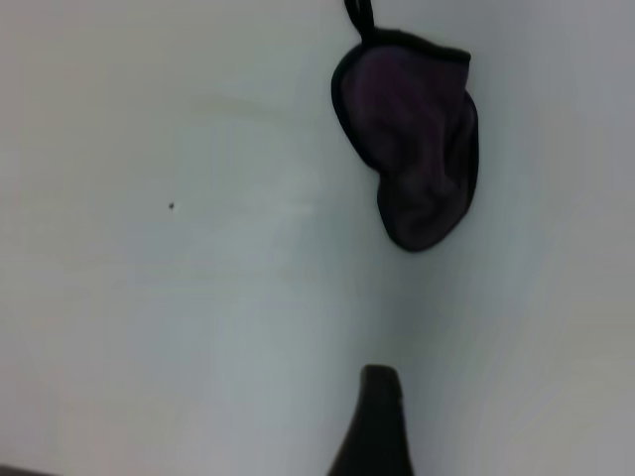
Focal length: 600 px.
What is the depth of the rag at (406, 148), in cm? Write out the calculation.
Physical span ≈ 16.9 cm
Endpoints: (401, 31), (411, 251)
Span in pixels = √((411 − 401)² + (251 − 31)²) = 220 px
Depth = focal length × physical span ÷ span in pixels = 600 × 16.9 ÷ 220 = 46.1 cm
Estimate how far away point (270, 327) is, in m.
0.49
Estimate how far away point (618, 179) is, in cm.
48.4
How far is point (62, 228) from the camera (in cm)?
47.2
